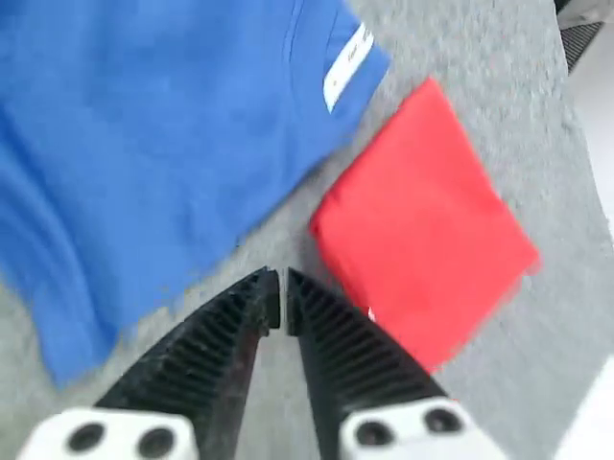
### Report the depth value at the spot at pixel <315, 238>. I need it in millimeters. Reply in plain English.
The estimated depth of the spot at pixel <315, 238> from the camera is 244 mm.

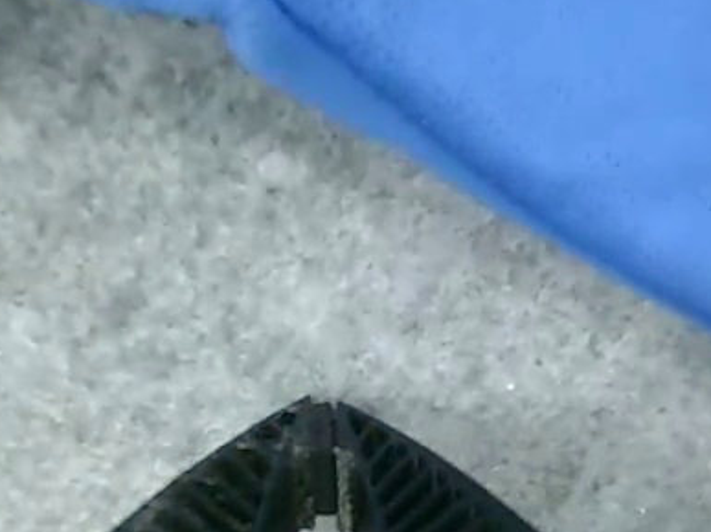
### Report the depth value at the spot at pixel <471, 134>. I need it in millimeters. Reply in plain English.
The estimated depth of the spot at pixel <471, 134> from the camera is 112 mm.

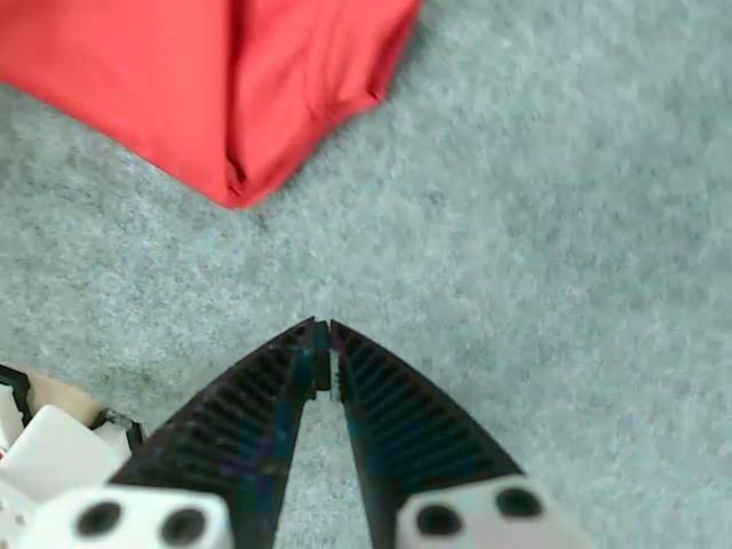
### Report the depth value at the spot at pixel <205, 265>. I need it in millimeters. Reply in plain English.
The estimated depth of the spot at pixel <205, 265> from the camera is 233 mm.

